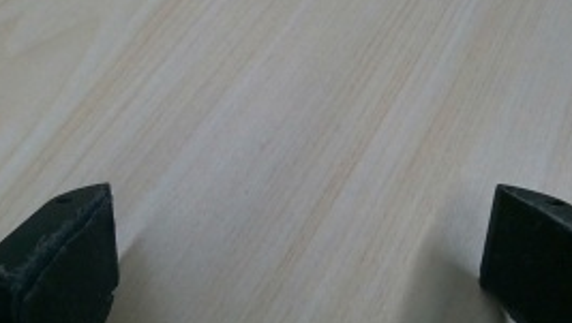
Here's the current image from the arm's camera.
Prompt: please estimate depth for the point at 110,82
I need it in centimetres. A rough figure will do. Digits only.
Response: 13

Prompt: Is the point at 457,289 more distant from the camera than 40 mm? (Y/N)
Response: Y

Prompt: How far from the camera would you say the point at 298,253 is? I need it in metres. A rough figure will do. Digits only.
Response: 0.10

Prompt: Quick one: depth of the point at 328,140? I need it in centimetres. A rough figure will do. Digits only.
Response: 12

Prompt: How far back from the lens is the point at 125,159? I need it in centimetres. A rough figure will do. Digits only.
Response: 11

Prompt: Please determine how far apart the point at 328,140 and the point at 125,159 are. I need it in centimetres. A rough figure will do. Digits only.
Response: 5

